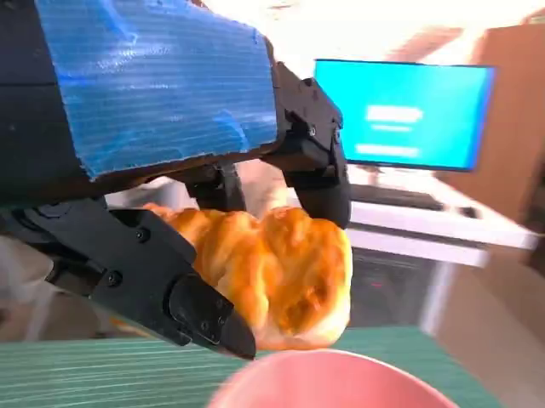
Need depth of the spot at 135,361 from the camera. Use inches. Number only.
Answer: 14.8
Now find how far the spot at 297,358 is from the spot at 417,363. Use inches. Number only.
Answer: 8.9
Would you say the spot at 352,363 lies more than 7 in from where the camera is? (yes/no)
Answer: Yes
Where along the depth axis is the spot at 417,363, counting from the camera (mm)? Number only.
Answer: 430
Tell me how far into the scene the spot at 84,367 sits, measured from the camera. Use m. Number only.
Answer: 0.358
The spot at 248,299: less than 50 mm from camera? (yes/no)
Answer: No
